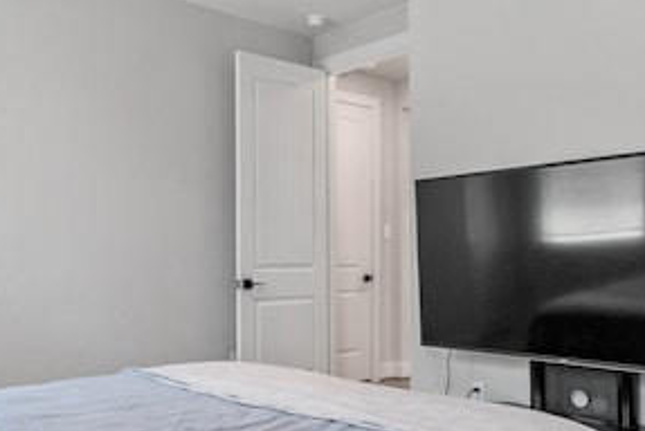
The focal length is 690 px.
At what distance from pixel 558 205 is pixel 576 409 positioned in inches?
34.8

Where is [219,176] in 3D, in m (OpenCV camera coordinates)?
(-0.67, -0.24, 4.36)

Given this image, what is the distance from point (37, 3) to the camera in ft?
11.7

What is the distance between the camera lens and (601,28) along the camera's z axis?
3.28 meters

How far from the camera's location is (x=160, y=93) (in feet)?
13.4

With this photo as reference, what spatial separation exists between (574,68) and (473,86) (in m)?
0.50

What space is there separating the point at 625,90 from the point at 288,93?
81.2 inches

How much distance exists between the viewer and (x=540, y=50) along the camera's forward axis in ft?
11.3

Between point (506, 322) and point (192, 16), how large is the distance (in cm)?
259

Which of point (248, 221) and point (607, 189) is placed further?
point (248, 221)

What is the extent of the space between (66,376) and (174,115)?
1.67 meters

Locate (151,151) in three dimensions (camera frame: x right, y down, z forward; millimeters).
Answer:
(-1018, -372, 4011)

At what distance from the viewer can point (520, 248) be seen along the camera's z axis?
3136 millimetres

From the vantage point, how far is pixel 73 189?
3.62 meters

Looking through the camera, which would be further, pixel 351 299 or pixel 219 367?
pixel 351 299

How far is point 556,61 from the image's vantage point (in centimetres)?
340

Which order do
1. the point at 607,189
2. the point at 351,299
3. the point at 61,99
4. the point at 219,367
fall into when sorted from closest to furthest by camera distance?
the point at 219,367
the point at 607,189
the point at 61,99
the point at 351,299

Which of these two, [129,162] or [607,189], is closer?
[607,189]

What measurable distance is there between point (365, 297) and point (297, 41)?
2.19m

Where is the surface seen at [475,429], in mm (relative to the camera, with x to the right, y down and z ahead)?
(327, 475, 1541)

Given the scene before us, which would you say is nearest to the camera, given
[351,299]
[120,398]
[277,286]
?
[120,398]

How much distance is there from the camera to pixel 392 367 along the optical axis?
238 inches

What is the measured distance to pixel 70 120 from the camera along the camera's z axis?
12.0ft
